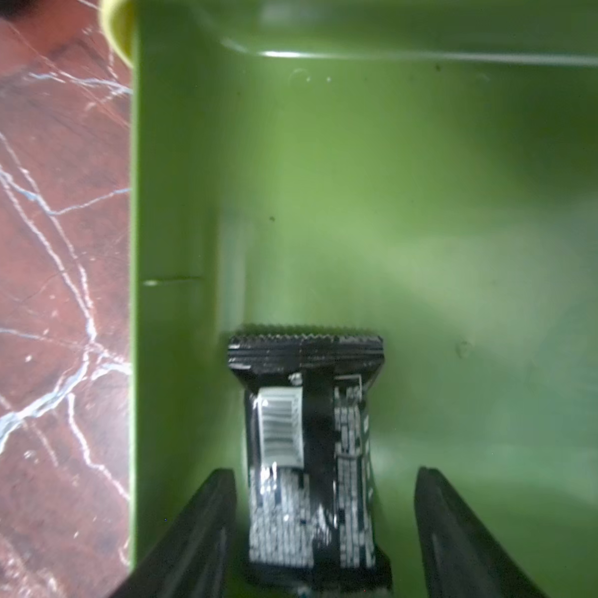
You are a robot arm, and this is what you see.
Prompt: how much further does the gripper need to advance to be level with the black packet at x=307, y=376
No need to be exact. Reply in plain English.
Response: It's 27 millimetres.

Prompt: In the gripper frame, what is the left/right and up/down move toward the black packet at x=307, y=376? No need to be exact. Reply in plain English.
Response: 6 millimetres left and 14 millimetres up to line up with the black packet at x=307, y=376.

